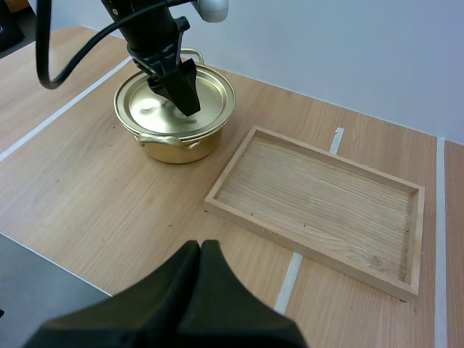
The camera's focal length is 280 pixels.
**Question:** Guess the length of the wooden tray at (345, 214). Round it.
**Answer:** 26 cm

